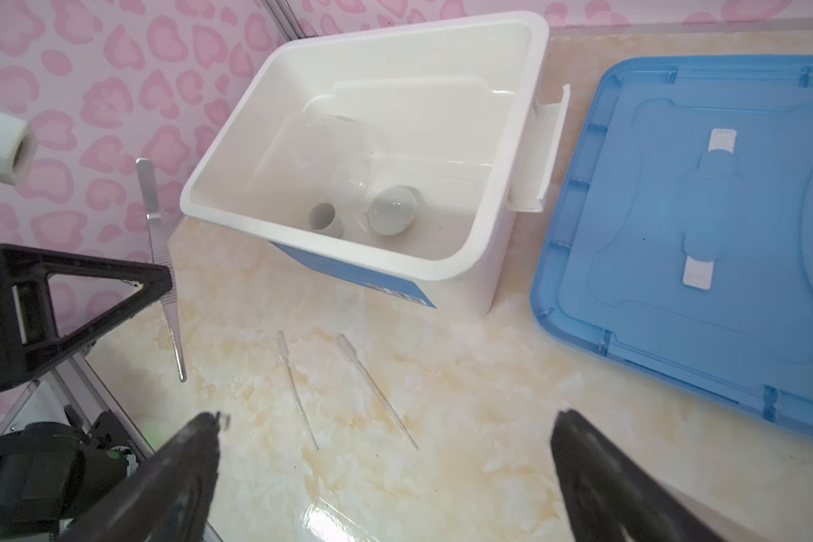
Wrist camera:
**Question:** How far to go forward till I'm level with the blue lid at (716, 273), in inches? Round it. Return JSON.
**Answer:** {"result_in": 7}

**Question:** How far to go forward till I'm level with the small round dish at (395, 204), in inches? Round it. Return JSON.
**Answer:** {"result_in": 14}

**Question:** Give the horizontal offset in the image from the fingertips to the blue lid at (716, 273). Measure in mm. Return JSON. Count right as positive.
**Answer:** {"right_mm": 287}

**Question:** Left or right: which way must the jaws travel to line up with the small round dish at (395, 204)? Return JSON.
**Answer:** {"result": "right"}

